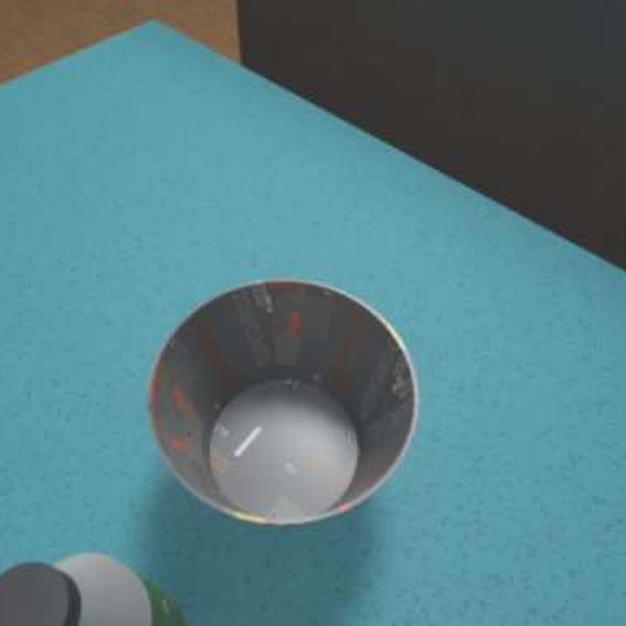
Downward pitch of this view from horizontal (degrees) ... 54°
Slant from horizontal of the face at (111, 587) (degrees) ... 68°
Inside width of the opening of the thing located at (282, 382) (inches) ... 6 in
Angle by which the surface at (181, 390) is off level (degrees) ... 78°
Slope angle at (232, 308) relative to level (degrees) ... 78°
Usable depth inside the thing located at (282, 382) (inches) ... 4 in
